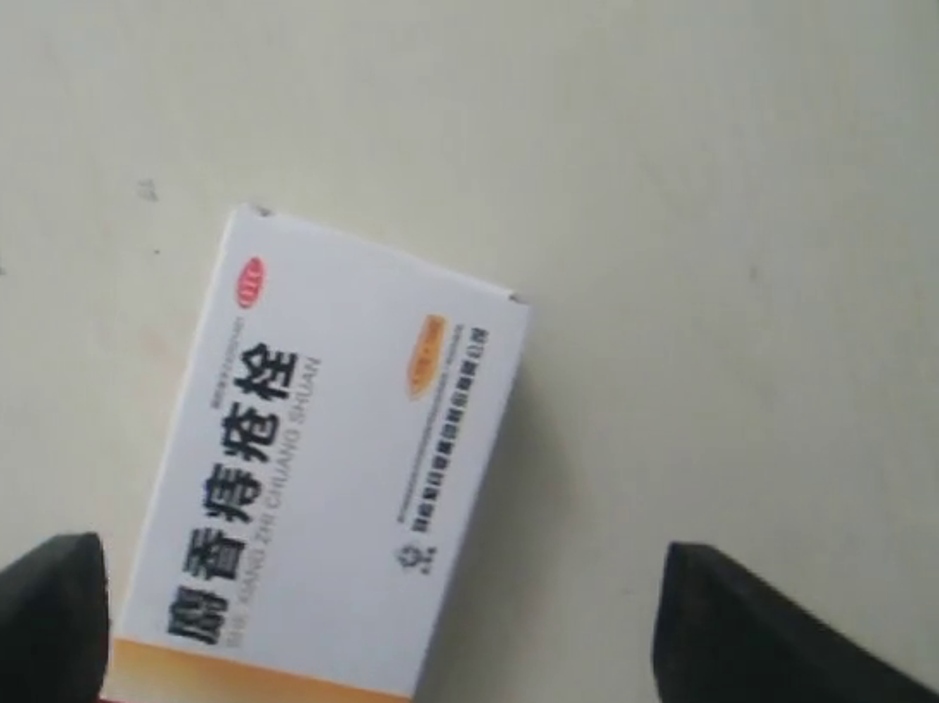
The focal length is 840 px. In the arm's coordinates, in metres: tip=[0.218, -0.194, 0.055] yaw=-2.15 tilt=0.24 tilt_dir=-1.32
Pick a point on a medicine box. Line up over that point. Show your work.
Medicine box: at (329, 550)
Spot straight below the gripper: (360, 510)
Gap right in the picture ≈ -0.006 m
Gap up in the picture ≈ -0.007 m
Picture right, in the arm's axes = (cos(yaw), sin(yaw)) = (cos(-2.15), sin(-2.15)) = (-0.547, -0.837)
Picture up, in the arm's axes = (-sin(yaw), cos(yaw)) = (0.837, -0.547)
Move = gap right × picture right + gap up × picture up = -0.006 × (-0.547, -0.837) + (-0.007) × (0.837, -0.547) = (-0.003, 0.009) m
New position = tip + move = (0.218, -0.194) + (-0.003, 0.009) = (0.215, -0.185) m
Length of the move = √((-0.003)² + 0.009²) = 0.009 m
Lined up before moving (within 0.02 m)? 0.009 < 0.02, so yes
